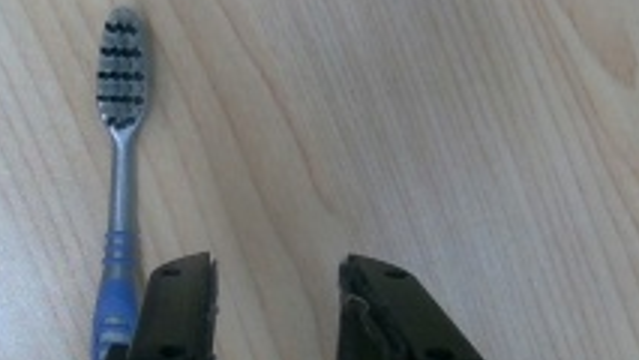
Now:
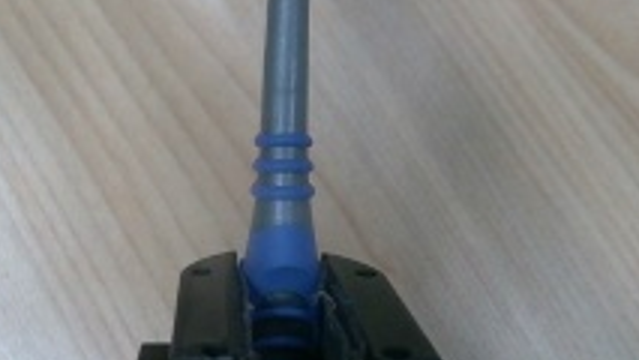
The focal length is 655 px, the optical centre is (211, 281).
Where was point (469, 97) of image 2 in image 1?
[438, 51]
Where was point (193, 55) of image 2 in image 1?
out of view
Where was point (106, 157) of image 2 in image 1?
[71, 55]
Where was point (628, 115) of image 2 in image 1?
[578, 93]
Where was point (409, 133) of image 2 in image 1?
[375, 78]
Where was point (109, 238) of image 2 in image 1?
[66, 140]
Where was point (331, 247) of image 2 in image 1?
[282, 180]
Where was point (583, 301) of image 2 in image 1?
[497, 261]
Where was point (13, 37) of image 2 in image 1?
out of view
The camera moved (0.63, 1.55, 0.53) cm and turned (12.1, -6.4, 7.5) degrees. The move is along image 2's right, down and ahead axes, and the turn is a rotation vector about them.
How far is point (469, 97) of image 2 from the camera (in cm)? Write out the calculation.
In image 1: (438, 51)
Lens distortion: small
With the camera's turn undone = (438, 51) rotated by (-12.1, 6.4, -7.5) degrees = (485, 160)
Shift in y = 160 - 97 = 63 px
Pixels from centre = 160 - 281 = -121 px
Depth = (focal length * move down - pixels from centre * move ahead) / shift = (655 * 1.55 - (-121) * 0.53) / 63 = (1015.25 - (-64.13)) / 63 = 1079.38 / 63 = 17.1 cm
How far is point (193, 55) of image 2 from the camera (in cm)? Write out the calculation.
In image 1: out of view, so can't triangulate
Depth by eye ≈ 17.7 cm
